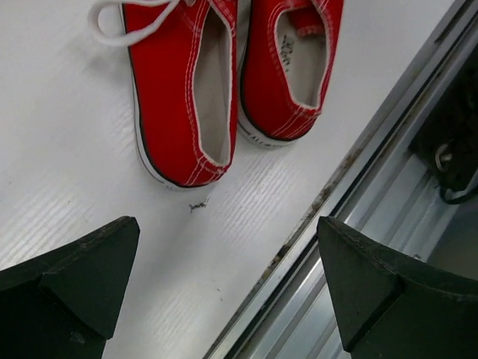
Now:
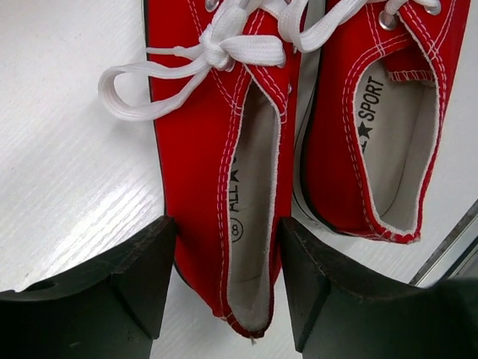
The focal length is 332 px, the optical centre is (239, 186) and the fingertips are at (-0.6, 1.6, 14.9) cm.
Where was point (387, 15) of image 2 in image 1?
out of view
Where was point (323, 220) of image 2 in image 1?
[260, 129]
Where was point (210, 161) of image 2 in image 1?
[177, 73]
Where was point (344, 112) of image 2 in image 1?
[269, 39]
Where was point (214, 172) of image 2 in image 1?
[181, 80]
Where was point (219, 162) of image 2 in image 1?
[184, 72]
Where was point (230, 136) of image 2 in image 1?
[192, 53]
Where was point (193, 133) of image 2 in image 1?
[164, 53]
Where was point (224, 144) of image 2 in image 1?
[187, 60]
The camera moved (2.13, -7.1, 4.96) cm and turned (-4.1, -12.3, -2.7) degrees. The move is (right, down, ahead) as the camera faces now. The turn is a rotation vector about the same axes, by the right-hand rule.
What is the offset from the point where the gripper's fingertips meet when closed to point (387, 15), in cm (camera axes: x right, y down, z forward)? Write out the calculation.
Match in image 1: out of view, so can't triangulate
Depth: about 14.2 cm
Right of the camera = (x - centre x) * depth / focal length = (387 - 239) * 14.2 / 332 = 6.3 cm
Down from the camera = (y - centre y) * depth / focal length = (15 - 186) * 14.2 / 332 = -7.3 cm
From the fingertips = (right, down, depth) - fingertips = (6.3, -7.3, 14.2) - (-0.6, 1.6, 14.9) = (6.9, -8.9, -0.7) cm
Would closing now pinch that exact spot? no
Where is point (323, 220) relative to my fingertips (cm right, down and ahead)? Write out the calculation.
Match in image 1: (260, 129)
Lens distortion: small
Corrected for the turn = (260, 129) rotated by (4.1, 12.3, 2.7) degrees = (338, 104)
Parallax in y = 104 - 220 = -116 px
Pixels from centre = 104 - 186 = -82 px
Depth = (focal length * move down - pixels from centre * move ahead) / parallax = (332 * (-7.1) - (-82) * 4.96) / (-116) = (-2357.2 - (-406.72)) / (-116) = -1950.48 / (-116) = 16.8 cm
Right of the camera = (x - centre x) * depth / focal length = (323 - 239) * 16.8 / 332 = 4.3 cm
Down from the camera = (y - centre y) * depth / focal length = (220 - 186) * 16.8 / 332 = 1.7 cm
From the fingertips = (right, down, depth) - fingertips = (4.3, 1.7, 16.8) - (-0.6, 1.6, 14.9) = (4.9, 0.1, 1.9) cm
Would closing now pinch that exact spot? maybe
